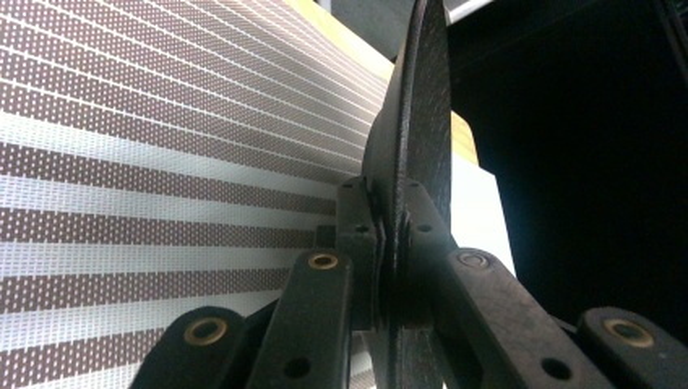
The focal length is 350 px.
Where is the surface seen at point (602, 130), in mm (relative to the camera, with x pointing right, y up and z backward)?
(721, 178, -967)

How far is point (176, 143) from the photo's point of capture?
0.546 ft

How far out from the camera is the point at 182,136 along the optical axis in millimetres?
170

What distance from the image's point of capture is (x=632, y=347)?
53mm

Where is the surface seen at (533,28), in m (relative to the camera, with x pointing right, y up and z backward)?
(0.613, 0.537, -1.124)

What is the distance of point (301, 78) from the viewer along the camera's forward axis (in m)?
0.250

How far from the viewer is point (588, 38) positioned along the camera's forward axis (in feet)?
3.354

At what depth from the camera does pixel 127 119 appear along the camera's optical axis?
0.152m

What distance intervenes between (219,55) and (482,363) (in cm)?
20.0

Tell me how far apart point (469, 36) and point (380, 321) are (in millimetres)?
1391

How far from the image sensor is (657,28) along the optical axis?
36.59 inches

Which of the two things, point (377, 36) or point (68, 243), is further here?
point (377, 36)

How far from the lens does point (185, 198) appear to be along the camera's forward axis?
0.163m

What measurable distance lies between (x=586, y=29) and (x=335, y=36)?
1058 millimetres

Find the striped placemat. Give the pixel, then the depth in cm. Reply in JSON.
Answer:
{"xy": [163, 162], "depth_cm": 15.9}

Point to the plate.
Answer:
[421,120]

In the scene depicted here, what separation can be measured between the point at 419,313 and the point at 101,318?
0.382ft

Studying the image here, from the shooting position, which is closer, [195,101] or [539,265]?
[195,101]

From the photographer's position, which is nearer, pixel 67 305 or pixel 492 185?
pixel 67 305
